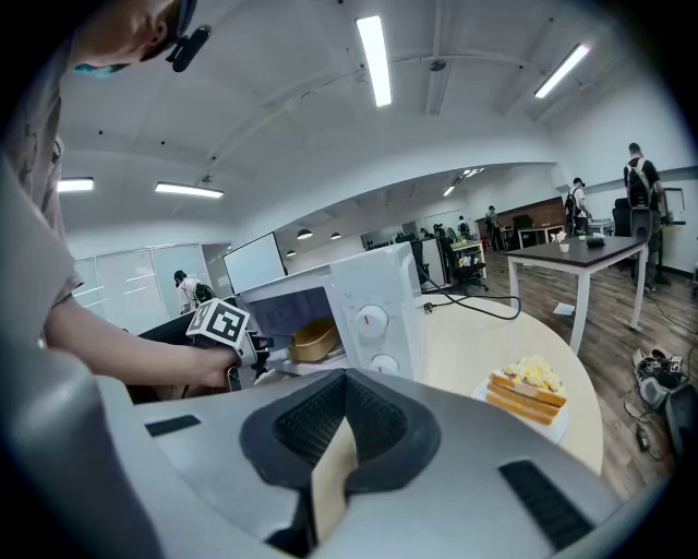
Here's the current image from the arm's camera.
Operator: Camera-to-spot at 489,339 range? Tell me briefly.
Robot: Roughly 303 mm from the viewpoint.
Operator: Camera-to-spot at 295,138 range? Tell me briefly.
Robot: Roughly 2361 mm from the viewpoint.
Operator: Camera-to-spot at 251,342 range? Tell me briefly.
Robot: Roughly 240 mm from the viewpoint.
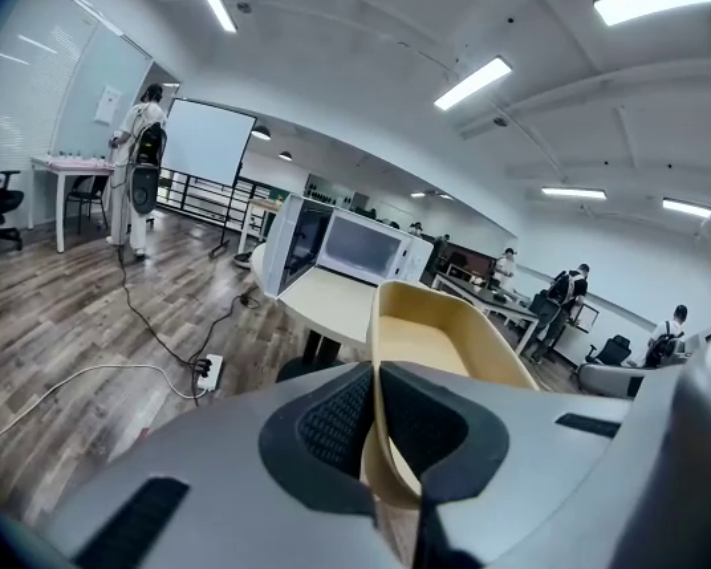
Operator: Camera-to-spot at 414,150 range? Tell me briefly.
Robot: Roughly 2964 mm from the viewpoint.
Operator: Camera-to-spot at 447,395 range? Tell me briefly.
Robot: Roughly 70 mm from the viewpoint.
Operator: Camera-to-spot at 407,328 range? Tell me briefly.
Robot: Roughly 190 mm from the viewpoint.
